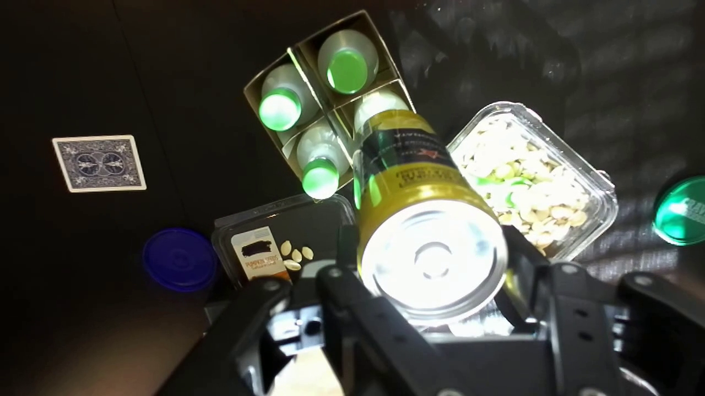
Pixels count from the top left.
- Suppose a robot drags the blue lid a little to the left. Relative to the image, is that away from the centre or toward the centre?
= away from the centre
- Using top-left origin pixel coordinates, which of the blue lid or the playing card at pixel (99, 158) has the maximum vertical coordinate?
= the blue lid
